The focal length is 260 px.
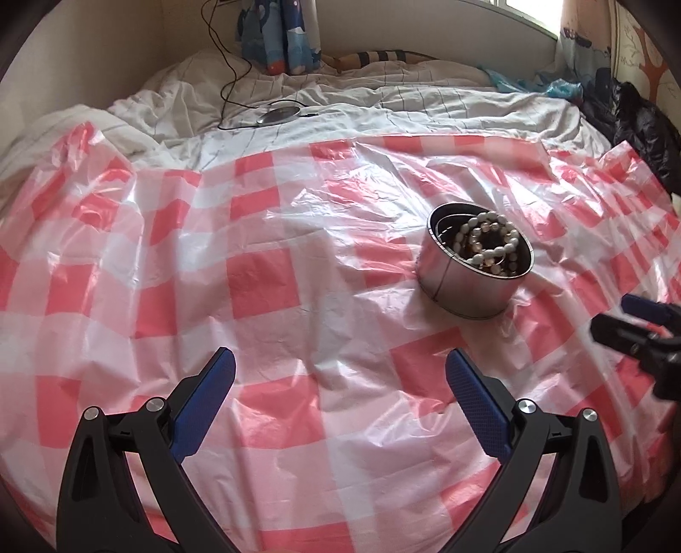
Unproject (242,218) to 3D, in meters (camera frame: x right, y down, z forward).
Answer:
(-0.096, -0.059, 0.248)

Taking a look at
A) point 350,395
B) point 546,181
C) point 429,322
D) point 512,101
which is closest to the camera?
point 350,395

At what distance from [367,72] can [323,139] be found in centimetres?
51.9

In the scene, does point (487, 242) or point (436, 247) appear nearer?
point (436, 247)

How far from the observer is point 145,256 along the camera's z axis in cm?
22.7

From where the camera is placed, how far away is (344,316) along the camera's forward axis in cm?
19.5

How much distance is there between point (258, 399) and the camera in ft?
0.524

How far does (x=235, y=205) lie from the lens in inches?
10.67

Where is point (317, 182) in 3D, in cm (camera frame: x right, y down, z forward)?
(-2.4, -11.1, 29.4)

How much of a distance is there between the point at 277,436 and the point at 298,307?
10.0cm

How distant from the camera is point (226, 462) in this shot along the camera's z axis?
0.397 ft

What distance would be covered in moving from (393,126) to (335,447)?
0.523m

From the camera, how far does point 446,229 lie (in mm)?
217

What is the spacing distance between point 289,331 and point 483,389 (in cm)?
14.7

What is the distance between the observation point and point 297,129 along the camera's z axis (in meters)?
0.430

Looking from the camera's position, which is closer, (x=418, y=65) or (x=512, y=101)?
(x=512, y=101)

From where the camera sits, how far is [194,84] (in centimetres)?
47.5

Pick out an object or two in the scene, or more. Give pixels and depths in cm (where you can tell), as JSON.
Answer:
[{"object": "blue patterned curtain", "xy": [280, 33]}, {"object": "white pearl bracelet", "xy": [489, 240]}, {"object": "round silver tin", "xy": [468, 293], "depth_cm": 17.7}, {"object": "rumpled white striped duvet", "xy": [425, 106], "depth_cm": 53.3}, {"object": "black cable", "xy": [241, 127]}, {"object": "red-and-white checked plastic sheet", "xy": [264, 280], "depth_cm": 21.2}]
